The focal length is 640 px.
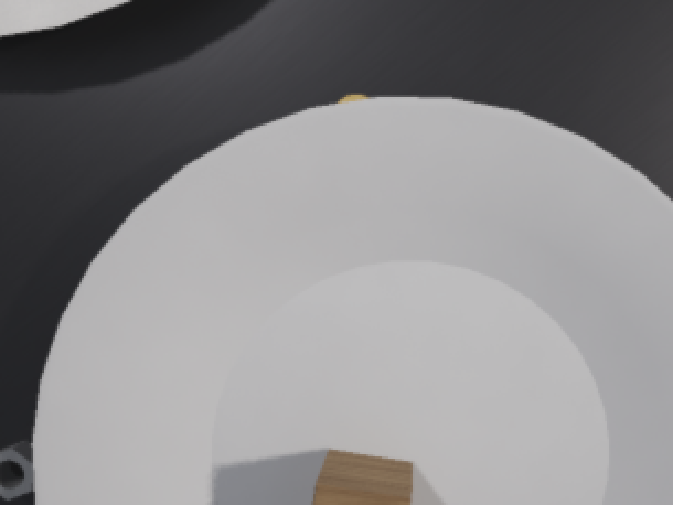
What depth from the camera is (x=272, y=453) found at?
0.739 feet

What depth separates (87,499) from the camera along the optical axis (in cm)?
22.1

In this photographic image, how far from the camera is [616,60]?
0.672 feet

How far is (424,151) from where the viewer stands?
198 mm

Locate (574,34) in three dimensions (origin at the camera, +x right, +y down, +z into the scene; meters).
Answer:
(0.080, -0.072, 0.206)

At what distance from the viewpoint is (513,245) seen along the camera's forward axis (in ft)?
0.672

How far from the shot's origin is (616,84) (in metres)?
0.205

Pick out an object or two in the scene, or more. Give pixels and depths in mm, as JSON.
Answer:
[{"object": "plate", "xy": [435, 353], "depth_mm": 215}, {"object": "nut", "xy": [5, 475], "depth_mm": 240}]

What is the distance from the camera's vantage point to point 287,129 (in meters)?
0.199

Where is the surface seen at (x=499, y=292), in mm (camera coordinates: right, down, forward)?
(56, 13, 211)

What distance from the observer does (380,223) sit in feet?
0.690
